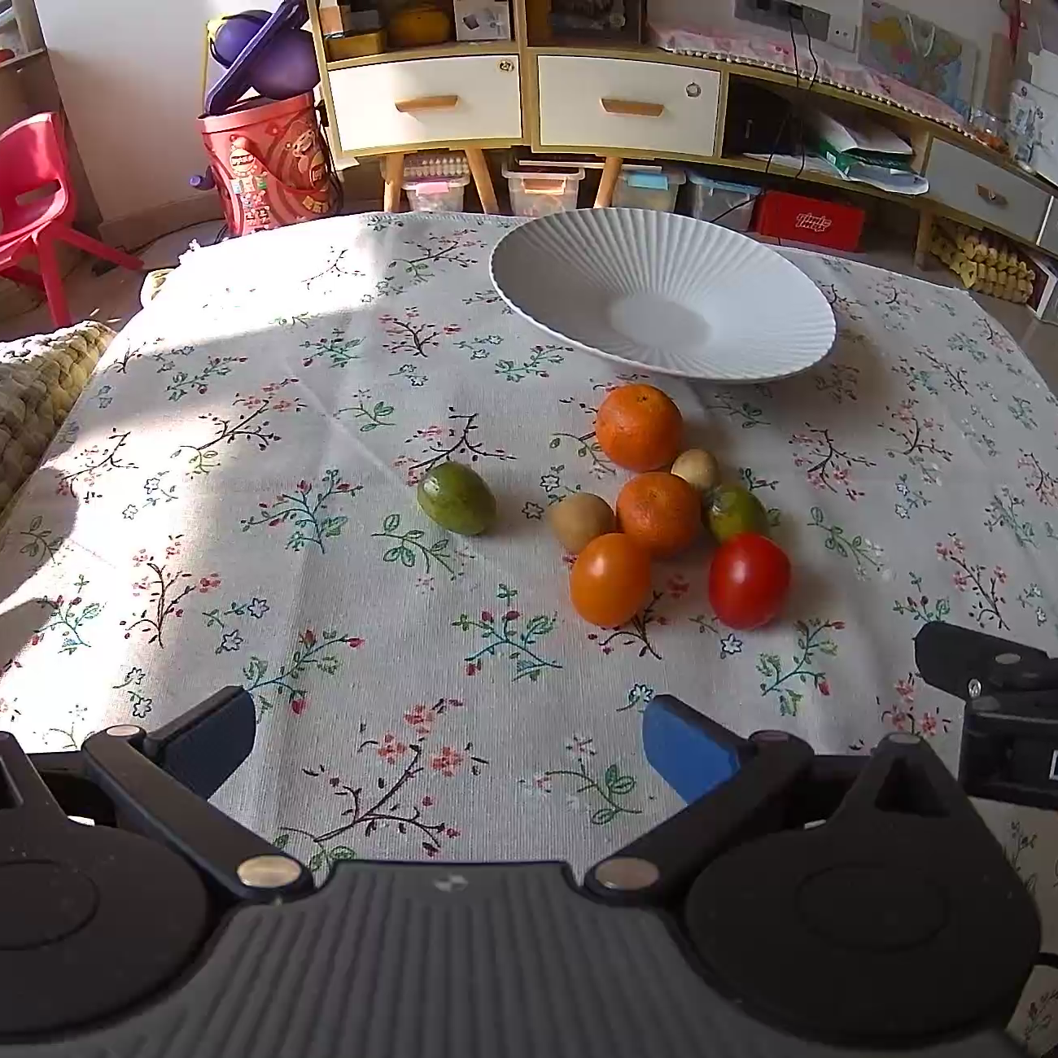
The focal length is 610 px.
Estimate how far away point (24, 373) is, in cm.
33.9
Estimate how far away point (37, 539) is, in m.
0.272
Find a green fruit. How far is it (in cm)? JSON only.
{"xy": [736, 513], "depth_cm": 22.9}
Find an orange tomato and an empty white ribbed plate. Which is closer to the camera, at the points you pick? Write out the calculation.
Orange tomato: at (609, 579), depth ≈ 21.5 cm
Empty white ribbed plate: at (662, 295), depth ≈ 36.2 cm
Comparison: 21.5 < 36.2
Answer: orange tomato
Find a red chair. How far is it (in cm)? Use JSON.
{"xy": [25, 212], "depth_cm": 100.1}
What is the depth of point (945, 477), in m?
0.265
